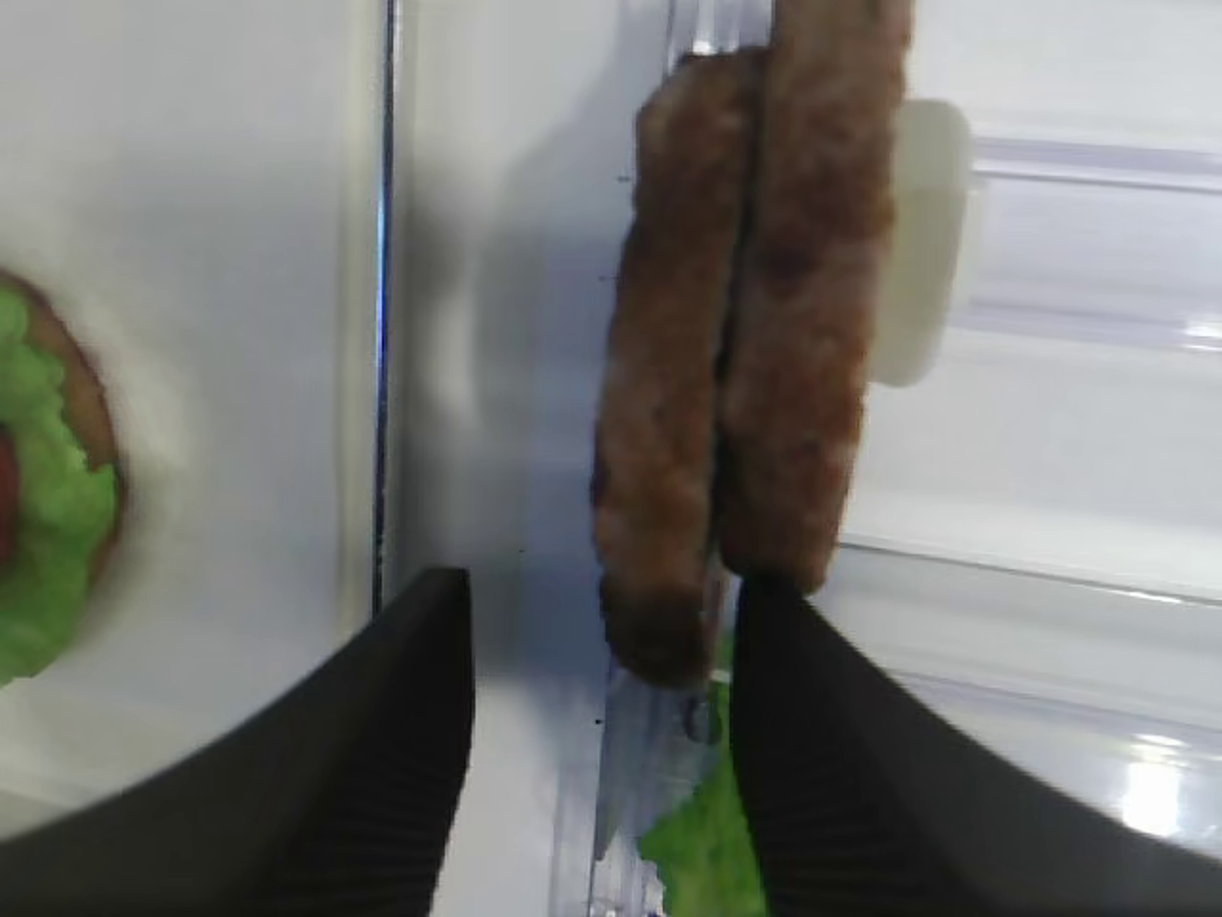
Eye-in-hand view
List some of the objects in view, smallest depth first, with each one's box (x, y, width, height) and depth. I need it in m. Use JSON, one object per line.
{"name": "clear plastic container", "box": [552, 0, 670, 917], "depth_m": 0.188}
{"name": "green lettuce leaf", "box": [640, 686, 128, 231], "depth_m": 0.203}
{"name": "green lettuce leaf", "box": [0, 287, 118, 397], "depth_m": 0.209}

